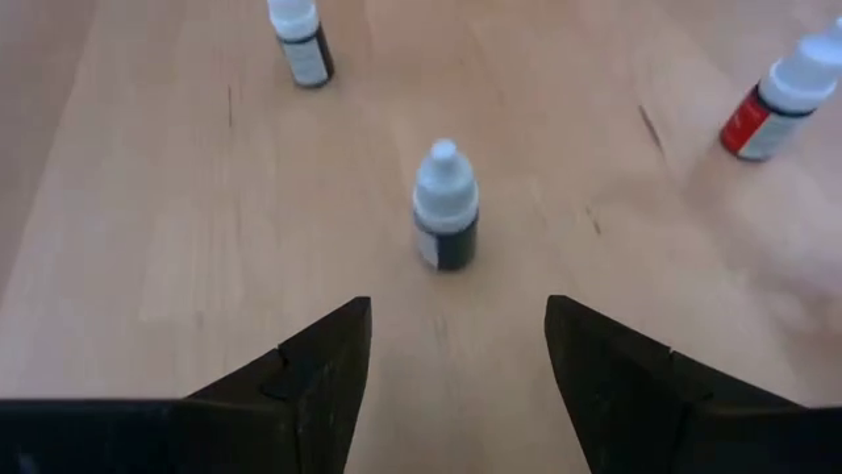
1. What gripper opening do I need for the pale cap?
roughly 16 millimetres
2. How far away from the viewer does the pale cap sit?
roughly 112 millimetres
